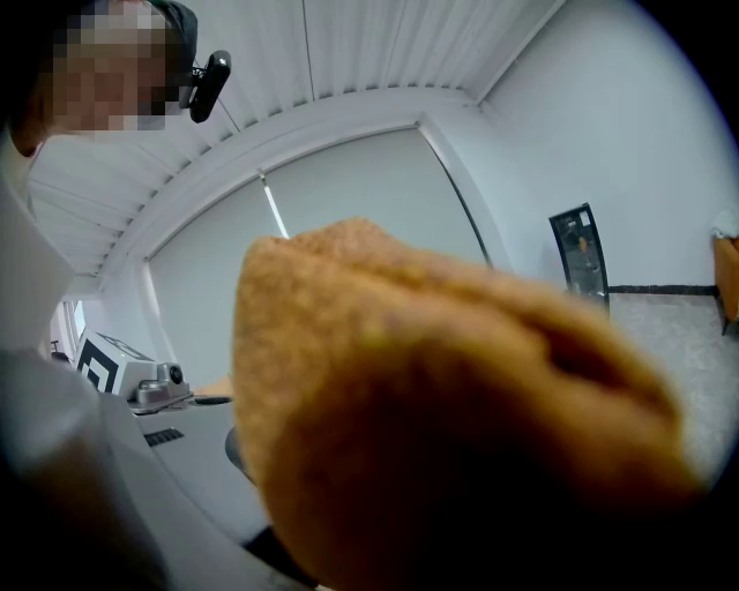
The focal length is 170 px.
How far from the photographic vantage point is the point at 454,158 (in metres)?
1.35

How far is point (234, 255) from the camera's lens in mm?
1284

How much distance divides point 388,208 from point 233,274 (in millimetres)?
1476

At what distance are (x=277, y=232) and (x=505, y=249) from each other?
2.05 meters

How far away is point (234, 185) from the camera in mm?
1226

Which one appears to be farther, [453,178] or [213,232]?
[453,178]

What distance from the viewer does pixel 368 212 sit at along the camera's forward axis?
1426mm

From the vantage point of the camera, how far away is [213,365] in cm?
128.0

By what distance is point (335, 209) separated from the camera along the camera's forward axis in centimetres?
138.8

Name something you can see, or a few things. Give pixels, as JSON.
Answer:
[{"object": "pillow", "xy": [439, 427]}]

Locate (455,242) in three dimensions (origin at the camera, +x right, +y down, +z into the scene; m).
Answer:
(0.840, -0.518, 1.547)

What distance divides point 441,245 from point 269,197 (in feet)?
5.32

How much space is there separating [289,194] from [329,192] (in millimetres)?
359

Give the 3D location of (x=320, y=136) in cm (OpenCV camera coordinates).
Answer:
(-44.5, -148.3, 125.3)

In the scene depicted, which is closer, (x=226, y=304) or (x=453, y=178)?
(x=226, y=304)

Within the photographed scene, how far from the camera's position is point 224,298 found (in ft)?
4.22

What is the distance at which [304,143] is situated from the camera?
125.5 centimetres
